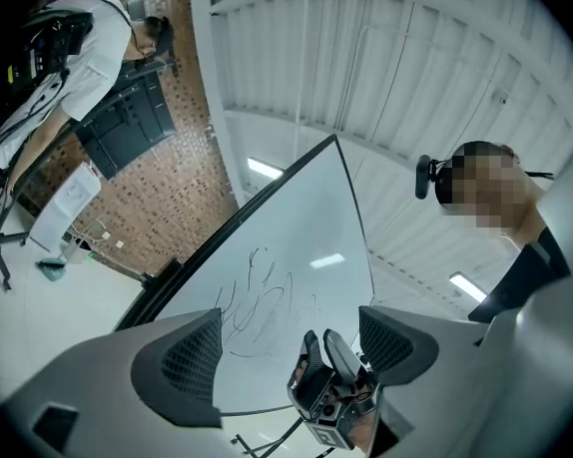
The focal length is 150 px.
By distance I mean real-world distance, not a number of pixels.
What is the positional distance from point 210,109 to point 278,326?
2.628 metres

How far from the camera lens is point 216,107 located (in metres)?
1.763

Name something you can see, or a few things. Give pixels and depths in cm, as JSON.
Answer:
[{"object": "whiteboard", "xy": [295, 250], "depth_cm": 38.0}]

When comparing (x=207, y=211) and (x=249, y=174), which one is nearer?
(x=207, y=211)

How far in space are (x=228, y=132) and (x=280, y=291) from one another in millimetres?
2731

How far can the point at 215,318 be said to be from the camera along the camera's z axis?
3.10 inches

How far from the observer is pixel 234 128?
2.222 metres

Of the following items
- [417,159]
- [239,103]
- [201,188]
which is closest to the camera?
[417,159]

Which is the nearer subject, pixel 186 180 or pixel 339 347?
pixel 339 347

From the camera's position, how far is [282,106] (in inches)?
63.71

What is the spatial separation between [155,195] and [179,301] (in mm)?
2303

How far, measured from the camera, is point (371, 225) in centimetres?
216.4

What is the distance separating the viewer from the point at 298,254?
0.390m

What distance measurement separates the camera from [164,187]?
1.773m

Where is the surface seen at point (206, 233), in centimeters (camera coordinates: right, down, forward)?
(-165.1, 9.6, 290.6)

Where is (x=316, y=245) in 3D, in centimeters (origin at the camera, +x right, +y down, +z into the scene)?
(9.1, 5.1, 44.2)

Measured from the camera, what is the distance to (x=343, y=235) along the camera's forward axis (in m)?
0.564

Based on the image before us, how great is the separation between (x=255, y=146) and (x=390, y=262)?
321.5cm
